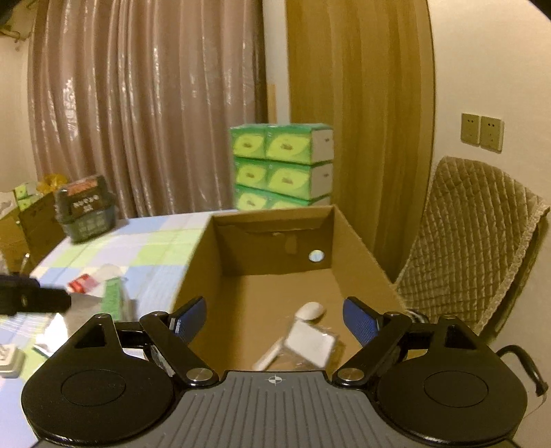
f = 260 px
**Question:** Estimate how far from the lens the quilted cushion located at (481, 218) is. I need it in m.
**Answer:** Approx. 0.48 m.

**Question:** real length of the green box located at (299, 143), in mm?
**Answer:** Approx. 153 mm.

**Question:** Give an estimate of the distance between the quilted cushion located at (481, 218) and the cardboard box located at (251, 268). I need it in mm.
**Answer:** Approx. 551 mm.

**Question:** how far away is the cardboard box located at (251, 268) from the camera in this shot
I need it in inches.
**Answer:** Approx. 18 in.

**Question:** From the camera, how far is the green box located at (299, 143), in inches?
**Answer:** Approx. 20 in.

